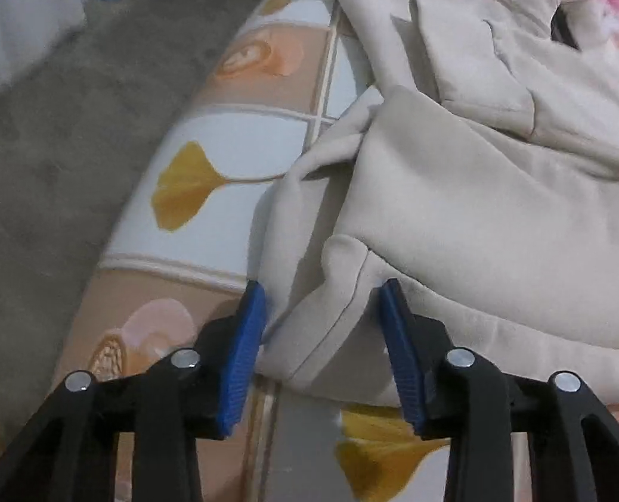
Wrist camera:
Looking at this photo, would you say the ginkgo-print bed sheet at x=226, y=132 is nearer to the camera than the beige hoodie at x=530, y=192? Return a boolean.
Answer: false
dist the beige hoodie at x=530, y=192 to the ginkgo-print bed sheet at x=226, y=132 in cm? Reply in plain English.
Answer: Around 15.2 cm, point to point.
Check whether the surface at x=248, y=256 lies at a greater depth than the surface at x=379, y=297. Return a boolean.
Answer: true
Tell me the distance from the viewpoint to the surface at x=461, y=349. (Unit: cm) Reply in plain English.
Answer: Around 8.1 cm.
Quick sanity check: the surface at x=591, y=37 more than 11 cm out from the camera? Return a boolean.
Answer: true
